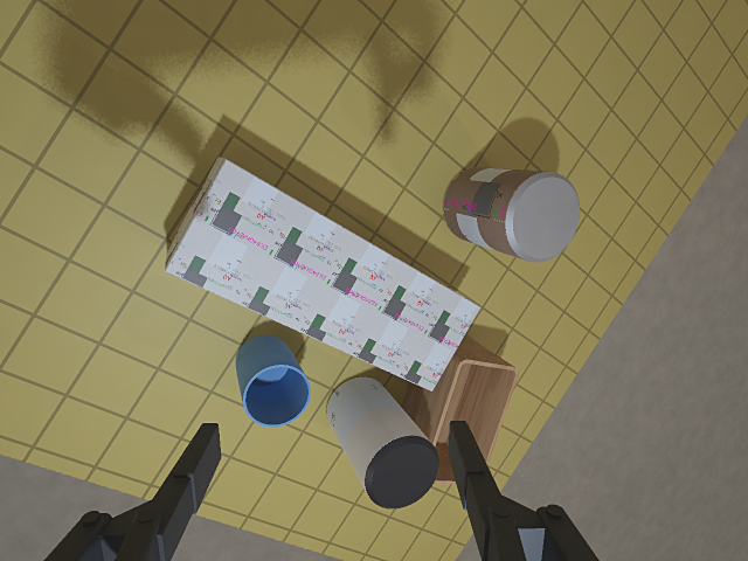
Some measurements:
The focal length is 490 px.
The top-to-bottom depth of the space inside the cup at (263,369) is 6.9 centimeters.
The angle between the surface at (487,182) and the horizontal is 90 deg.
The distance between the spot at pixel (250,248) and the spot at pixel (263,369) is 9.7 centimeters.
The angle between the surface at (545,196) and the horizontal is 0 deg.
